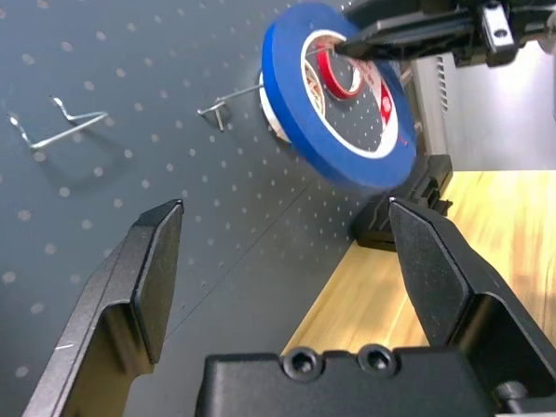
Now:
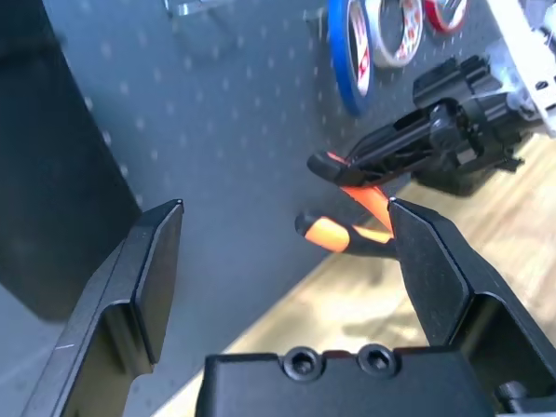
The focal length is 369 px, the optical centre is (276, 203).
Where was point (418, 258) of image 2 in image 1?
on the gripper
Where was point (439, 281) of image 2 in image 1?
on the gripper
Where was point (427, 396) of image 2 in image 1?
on the gripper
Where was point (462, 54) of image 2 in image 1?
[370, 113]
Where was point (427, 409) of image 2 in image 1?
on the gripper
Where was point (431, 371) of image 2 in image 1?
on the gripper
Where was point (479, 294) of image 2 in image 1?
on the gripper
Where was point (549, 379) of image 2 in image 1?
on the gripper
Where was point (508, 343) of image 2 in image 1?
on the gripper
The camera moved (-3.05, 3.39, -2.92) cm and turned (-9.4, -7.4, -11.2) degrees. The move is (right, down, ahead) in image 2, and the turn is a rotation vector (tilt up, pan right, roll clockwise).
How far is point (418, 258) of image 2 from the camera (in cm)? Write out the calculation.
Same point in image 1: it moves with the camera, so can't triangulate
Estimated depth ≈ 10.8 cm
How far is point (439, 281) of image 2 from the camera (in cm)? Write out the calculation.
Same point in image 1: it moves with the camera, so can't triangulate
Estimated depth ≈ 9.6 cm
